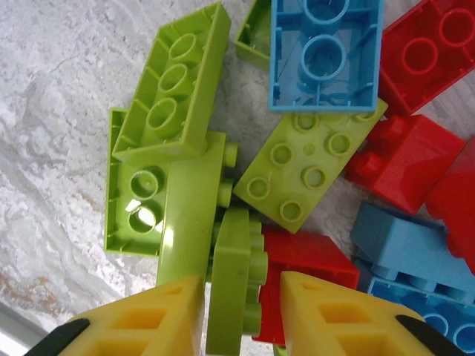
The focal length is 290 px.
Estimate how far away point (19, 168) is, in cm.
14.0
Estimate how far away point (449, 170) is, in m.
0.101
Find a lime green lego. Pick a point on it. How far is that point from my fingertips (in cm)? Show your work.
Where the fingertips would meet: at (241, 287), depth ≈ 9.3 cm
Lime green lego: at (309, 148), depth ≈ 11.5 cm
Ahead = object depth - fingertip depth = 11.5 - 9.3 = 2.2 cm
Right of the fingertips ≈ 2.7 cm
Down from the fingertips ≈ -4.7 cm
Total distance = √(ahead² + right² + down²) = √(2.2² + 2.7² + (-4.7)²) = 5.8 cm
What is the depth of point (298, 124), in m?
0.114
